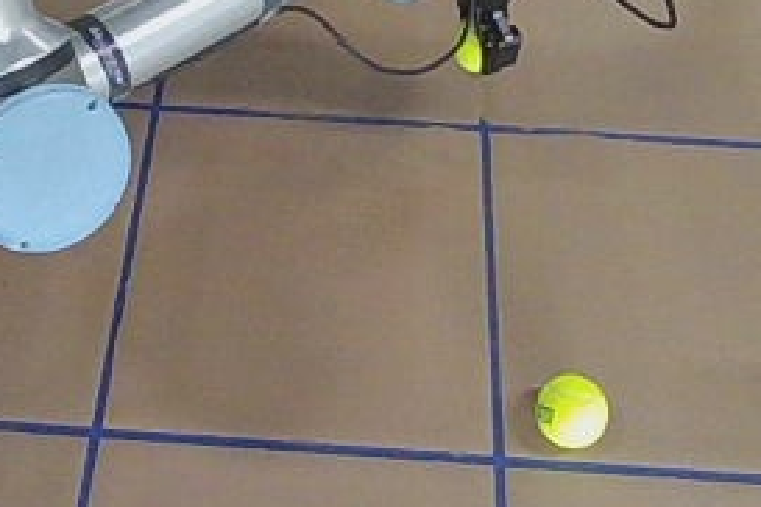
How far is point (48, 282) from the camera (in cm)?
111.9
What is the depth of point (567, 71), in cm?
129.3
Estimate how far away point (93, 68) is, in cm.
83.9
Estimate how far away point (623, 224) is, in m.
1.165
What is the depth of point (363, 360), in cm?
106.8
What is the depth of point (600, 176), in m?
1.198
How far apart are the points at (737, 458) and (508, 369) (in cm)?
23.2
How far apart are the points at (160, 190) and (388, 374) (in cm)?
33.6
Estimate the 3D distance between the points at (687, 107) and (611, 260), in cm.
25.1
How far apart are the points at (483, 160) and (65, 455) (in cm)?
57.1
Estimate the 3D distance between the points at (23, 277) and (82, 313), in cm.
8.1
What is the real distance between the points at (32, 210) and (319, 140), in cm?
59.7
